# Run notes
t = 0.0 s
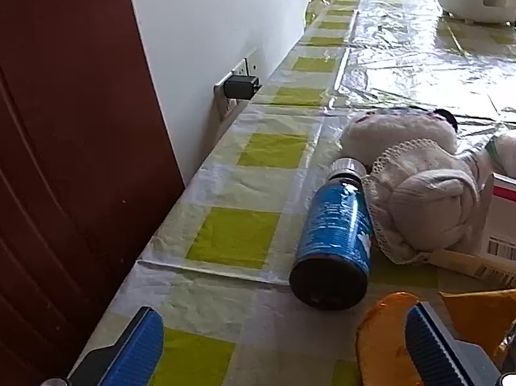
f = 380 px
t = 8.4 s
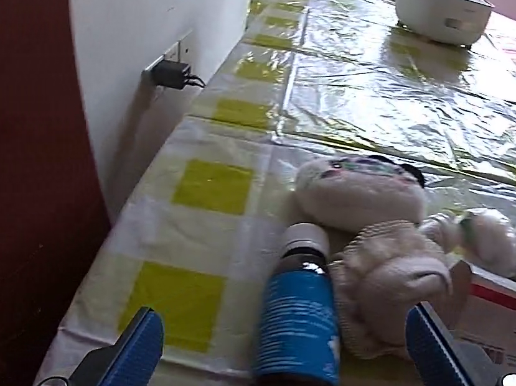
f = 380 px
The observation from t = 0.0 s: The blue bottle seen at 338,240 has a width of 3.8cm.
